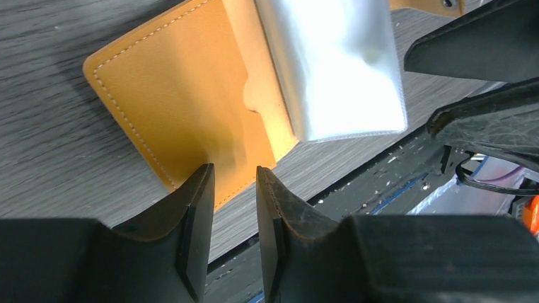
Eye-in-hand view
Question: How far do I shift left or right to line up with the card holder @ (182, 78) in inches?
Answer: 0.8 in to the left

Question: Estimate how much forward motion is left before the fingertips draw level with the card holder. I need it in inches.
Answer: 0.6 in

